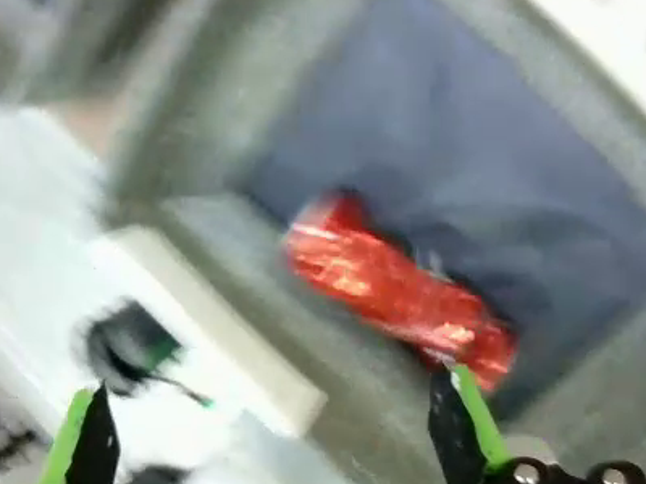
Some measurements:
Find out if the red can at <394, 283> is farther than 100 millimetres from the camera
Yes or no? yes
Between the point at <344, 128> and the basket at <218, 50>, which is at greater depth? That's the point at <344, 128>.
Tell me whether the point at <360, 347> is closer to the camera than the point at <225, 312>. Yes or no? no
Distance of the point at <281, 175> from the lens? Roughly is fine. Close to 347 millimetres.
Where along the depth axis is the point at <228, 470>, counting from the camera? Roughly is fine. I'd estimate 409 millimetres.
